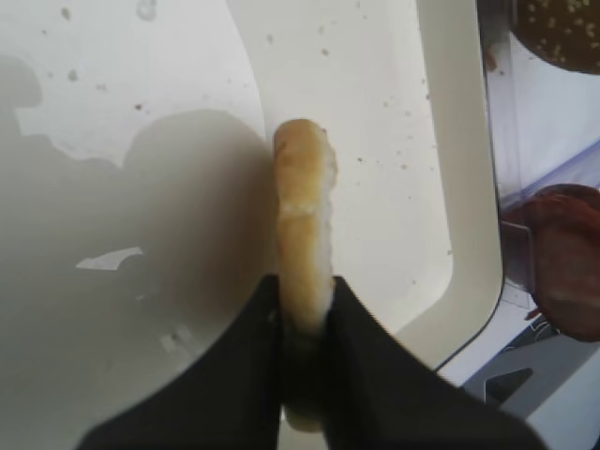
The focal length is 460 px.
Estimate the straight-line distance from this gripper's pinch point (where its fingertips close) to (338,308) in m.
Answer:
0.026

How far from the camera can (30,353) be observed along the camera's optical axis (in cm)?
14.1

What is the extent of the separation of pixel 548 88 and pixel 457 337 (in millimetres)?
153

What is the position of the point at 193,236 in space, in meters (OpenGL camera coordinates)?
(-0.038, -0.012, -0.163)

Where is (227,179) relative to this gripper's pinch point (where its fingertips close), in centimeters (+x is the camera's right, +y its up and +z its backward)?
(-2.8, 3.7, -4.4)

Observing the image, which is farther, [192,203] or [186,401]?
[192,203]

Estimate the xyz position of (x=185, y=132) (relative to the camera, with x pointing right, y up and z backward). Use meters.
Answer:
(-0.039, 0.024, -0.154)

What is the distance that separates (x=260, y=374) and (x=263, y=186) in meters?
0.107

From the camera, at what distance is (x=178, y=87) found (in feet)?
0.493

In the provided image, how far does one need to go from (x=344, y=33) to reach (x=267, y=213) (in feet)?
0.254

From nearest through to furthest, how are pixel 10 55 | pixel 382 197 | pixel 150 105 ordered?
pixel 10 55, pixel 150 105, pixel 382 197

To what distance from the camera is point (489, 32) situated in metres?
0.232

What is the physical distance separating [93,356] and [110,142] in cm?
7.0

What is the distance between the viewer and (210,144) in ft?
0.524

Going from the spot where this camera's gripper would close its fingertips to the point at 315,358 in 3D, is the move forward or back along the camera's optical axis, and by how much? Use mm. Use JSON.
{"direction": "back", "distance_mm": 21}

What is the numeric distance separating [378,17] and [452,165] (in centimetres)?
7.9

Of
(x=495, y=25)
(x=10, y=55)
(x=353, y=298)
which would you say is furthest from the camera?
(x=495, y=25)

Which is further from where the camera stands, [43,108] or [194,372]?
[43,108]

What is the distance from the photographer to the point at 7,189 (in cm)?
13.0

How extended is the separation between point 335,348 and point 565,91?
26.0 cm

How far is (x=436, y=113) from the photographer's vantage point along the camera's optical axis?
0.712ft

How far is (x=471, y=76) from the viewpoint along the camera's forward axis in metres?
0.201

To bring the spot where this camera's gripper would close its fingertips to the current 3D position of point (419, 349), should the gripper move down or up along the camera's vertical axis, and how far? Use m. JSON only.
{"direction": "down", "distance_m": 0.044}

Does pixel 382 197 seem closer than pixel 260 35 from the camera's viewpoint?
No

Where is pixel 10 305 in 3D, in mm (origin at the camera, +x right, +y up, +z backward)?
(-85, -30, -135)

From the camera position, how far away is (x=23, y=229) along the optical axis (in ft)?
0.438

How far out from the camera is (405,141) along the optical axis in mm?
211
